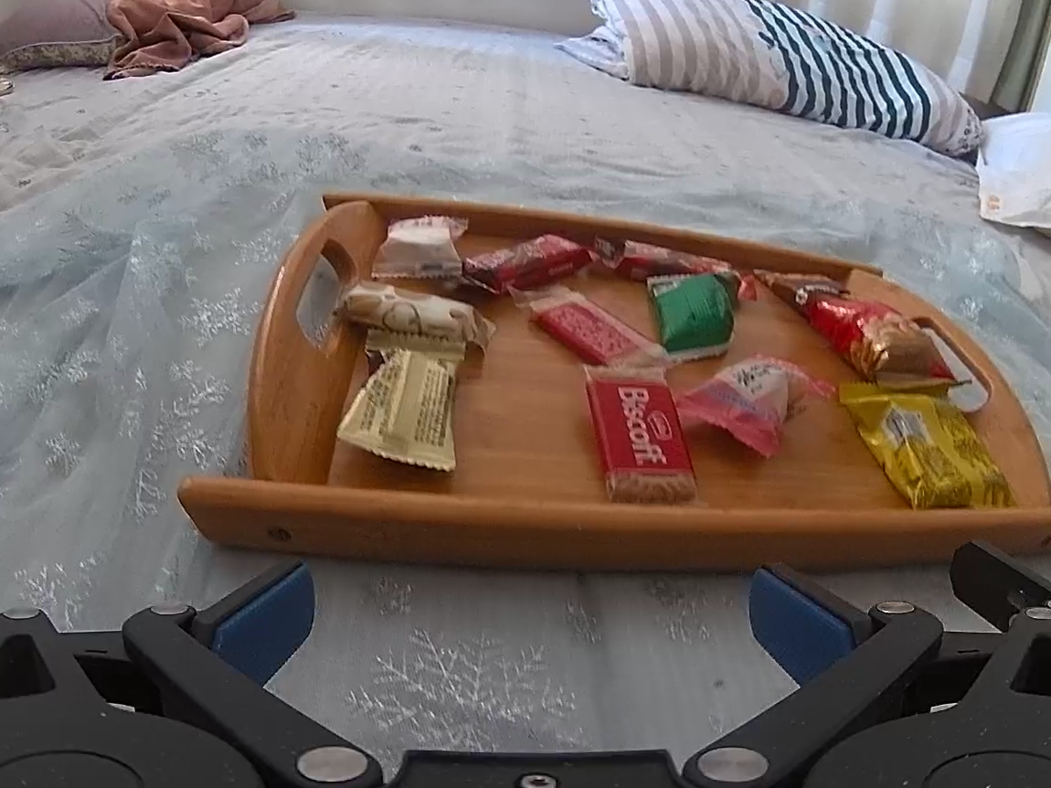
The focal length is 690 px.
To reach the red Biscoff bar starting at the cream wrapper, which would be the wrong way to move in the image, left or right? Return JSON.
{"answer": "left"}

In a mirrored copy of this image, which would be further right, the cream wrapper or the red Biscoff bar? Return JSON.
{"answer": "the cream wrapper"}

